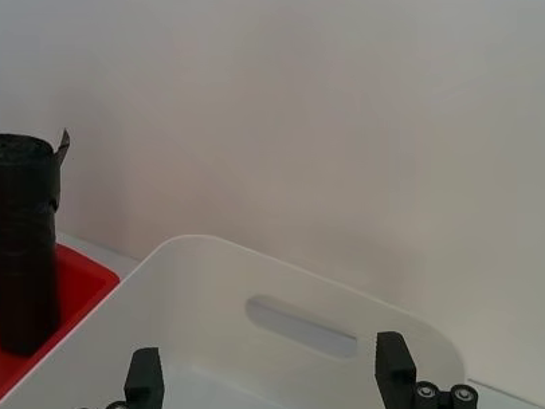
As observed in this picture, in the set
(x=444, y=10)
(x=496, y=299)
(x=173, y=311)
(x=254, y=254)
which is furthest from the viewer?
(x=496, y=299)

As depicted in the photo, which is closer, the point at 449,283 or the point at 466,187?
the point at 466,187

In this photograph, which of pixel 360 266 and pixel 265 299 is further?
pixel 360 266

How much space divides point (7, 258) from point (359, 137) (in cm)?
24.0

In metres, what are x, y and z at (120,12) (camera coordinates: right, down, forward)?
(-0.107, -0.135, 0.365)

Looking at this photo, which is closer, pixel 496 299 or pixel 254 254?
pixel 254 254

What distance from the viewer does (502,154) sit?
0.337 m

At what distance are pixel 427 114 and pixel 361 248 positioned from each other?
11.7 cm

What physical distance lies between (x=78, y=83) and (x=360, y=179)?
0.750 feet

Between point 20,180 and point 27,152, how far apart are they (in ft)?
0.060

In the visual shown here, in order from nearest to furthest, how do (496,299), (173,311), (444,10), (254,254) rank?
(444,10)
(254,254)
(173,311)
(496,299)

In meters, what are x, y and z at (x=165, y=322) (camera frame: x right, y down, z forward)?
(-0.073, 0.081, 0.362)

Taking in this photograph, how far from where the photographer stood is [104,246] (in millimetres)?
489

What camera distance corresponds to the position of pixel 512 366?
41.7cm

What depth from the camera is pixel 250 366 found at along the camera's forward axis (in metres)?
0.378

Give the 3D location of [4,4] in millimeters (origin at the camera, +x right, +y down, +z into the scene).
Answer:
(-203, -152, 389)

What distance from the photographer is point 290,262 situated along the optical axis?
43.2 cm

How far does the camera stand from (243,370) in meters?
0.381

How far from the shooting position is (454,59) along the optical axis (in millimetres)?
317

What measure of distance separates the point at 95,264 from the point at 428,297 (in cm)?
24.8

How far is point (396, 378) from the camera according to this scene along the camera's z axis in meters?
0.145

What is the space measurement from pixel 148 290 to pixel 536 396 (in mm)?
316

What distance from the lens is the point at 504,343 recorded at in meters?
0.410
